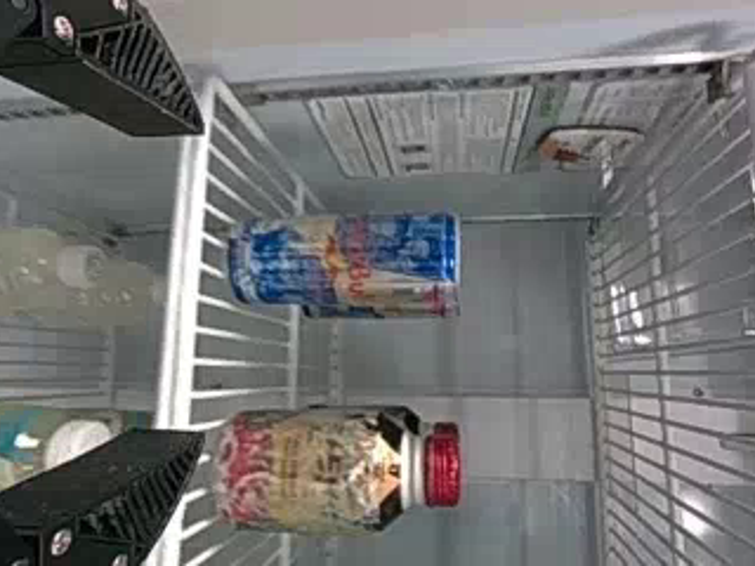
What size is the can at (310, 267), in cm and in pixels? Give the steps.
Actual size ≈ 13.1 cm
Edges: (227, 270), (458, 263)
Size in pixels = √((458 − 227)² + (270 − 263)²) = 231 px
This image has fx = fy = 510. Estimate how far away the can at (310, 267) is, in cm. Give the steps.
Depth = focal length × actual size ÷ size in pixels = 510 × 13.1 ÷ 231 = 28.9 cm
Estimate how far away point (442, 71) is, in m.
0.29
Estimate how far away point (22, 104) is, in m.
0.33
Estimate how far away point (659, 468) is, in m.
0.36
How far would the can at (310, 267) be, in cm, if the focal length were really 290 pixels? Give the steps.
Depth = focal length × actual size ÷ size in pixels = 290 × 13.1 ÷ 231 = 16.4 cm
